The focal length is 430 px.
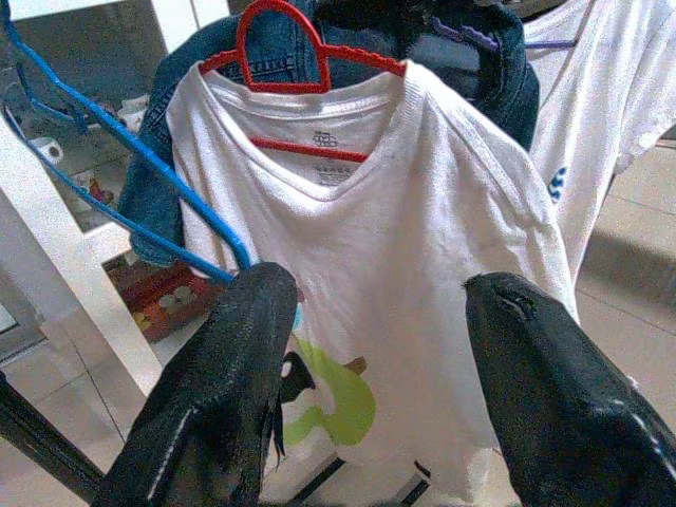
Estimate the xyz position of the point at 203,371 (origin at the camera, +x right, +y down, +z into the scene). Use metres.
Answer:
(-0.021, 0.018, 0.065)

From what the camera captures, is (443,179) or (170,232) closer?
(443,179)

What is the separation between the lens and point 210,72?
0.345 meters

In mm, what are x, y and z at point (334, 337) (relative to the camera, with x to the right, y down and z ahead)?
(-10, 91, 475)

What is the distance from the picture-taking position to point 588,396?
6.1 cm

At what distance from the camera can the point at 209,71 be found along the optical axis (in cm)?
34.4

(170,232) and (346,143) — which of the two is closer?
(346,143)

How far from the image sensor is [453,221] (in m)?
0.292

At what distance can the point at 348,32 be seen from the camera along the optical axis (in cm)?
32.3

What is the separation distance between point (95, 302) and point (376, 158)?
0.704 metres

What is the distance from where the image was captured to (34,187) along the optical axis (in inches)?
25.22

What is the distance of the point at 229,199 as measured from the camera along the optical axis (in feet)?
1.349

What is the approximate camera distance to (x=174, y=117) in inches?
15.37

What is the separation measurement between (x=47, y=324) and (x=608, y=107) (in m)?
1.313

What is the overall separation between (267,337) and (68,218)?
754 mm

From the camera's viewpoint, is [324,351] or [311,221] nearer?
[311,221]

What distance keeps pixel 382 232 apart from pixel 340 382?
0.258 metres

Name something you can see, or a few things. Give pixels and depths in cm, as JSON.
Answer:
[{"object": "white t-shirt", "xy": [423, 276], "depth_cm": 32.9}]
